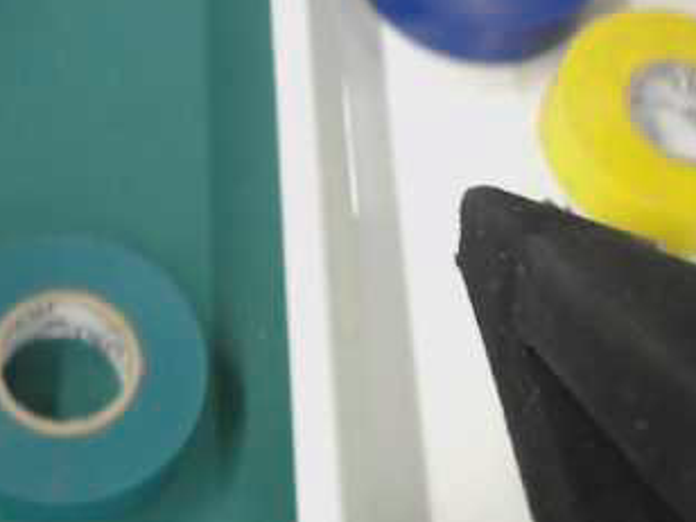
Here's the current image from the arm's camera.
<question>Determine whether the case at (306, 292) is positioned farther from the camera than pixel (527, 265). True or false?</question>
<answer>true</answer>
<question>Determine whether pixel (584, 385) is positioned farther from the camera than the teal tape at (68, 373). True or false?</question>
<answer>false</answer>
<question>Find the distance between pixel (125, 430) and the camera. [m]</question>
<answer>about 0.348 m</answer>
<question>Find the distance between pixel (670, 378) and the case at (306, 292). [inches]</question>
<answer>about 9.7 in</answer>
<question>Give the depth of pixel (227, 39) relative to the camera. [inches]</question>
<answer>about 16.8 in</answer>
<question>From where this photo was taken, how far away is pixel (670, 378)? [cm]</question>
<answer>about 9.9 cm</answer>
